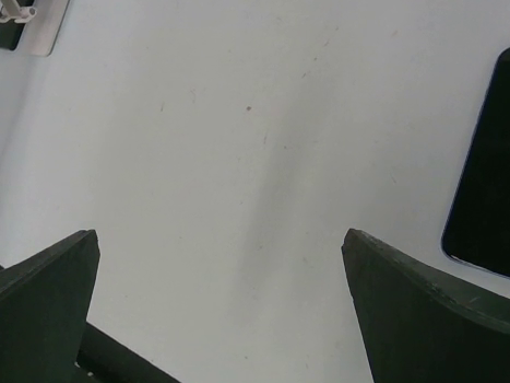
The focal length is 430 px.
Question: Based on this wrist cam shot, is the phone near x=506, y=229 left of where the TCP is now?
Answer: no

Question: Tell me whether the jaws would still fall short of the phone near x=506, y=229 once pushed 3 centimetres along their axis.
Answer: yes

